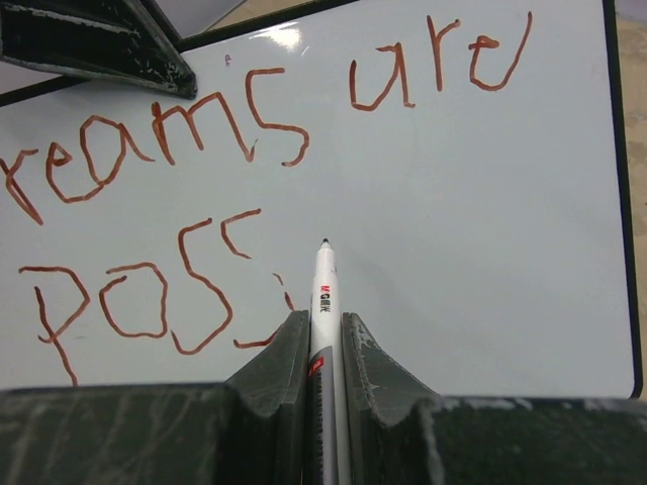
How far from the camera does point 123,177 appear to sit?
9.33 inches

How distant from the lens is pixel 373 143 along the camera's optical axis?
23.7 centimetres

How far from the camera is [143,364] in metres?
0.269

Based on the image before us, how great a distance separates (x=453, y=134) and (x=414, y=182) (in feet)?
0.107

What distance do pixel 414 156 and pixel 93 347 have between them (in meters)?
0.221

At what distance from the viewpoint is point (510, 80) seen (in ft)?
0.759

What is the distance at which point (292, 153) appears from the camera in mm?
236

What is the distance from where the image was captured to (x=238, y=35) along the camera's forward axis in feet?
0.737

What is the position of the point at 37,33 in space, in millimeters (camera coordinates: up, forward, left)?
(92, 195, 126)

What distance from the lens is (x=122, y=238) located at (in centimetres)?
24.6

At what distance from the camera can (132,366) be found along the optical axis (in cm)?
27.0

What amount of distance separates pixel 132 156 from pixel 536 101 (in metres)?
0.218

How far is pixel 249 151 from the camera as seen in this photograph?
0.234 meters

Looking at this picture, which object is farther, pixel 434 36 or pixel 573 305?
pixel 573 305

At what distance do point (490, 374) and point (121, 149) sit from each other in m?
0.253

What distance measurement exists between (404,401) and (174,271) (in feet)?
0.666

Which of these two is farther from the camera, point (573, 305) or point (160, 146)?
point (573, 305)

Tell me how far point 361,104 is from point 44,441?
0.222 m

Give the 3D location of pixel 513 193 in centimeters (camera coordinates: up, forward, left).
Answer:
(2.8, 24.6, -10.7)

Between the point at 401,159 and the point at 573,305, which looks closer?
the point at 401,159

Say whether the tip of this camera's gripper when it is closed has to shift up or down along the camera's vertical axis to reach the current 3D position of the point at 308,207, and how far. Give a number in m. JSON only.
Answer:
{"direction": "up", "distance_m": 0.047}

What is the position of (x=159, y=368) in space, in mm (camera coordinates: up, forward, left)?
(-77, 270, 101)

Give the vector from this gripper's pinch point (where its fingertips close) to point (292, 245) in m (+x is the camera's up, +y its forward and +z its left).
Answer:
(0.027, 0.100, 0.019)

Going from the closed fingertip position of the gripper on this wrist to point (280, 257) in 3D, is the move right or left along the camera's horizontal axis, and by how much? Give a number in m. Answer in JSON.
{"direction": "left", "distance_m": 0.026}

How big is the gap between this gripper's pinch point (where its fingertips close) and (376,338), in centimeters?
12.3
